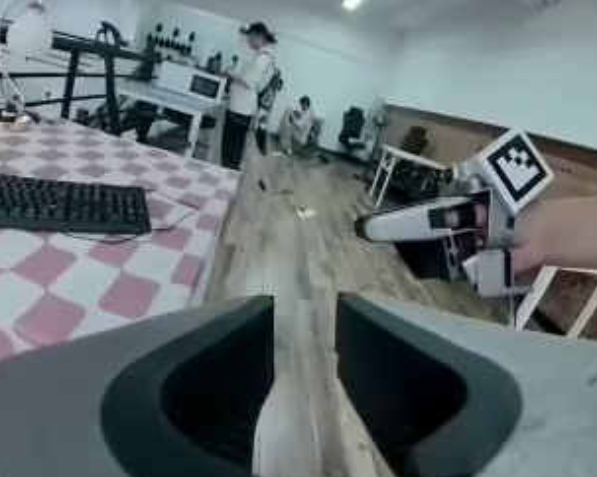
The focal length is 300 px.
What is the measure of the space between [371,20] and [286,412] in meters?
6.440

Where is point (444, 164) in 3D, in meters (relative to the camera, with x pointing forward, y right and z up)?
(3.667, 1.962, 0.908)

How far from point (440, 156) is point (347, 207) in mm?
1592

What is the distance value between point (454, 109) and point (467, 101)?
0.900 ft

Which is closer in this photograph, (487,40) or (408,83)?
(487,40)

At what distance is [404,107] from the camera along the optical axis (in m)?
4.767

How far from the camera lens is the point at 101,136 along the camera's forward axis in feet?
2.876

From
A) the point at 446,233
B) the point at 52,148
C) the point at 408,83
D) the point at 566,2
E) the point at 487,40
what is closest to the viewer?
the point at 446,233

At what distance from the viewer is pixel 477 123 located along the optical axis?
301.7cm

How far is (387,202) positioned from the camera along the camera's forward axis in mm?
4096

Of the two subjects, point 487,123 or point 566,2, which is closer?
point 566,2

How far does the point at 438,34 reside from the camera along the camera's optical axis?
3730 millimetres

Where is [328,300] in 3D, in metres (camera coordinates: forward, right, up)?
(1.878, 0.177, -0.382)

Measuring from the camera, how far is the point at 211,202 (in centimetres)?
75.0

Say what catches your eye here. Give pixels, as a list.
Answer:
- keyboard (26,200)

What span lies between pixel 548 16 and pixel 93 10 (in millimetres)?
8010

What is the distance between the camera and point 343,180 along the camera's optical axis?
179.98 inches

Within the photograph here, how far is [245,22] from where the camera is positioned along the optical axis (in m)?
4.873
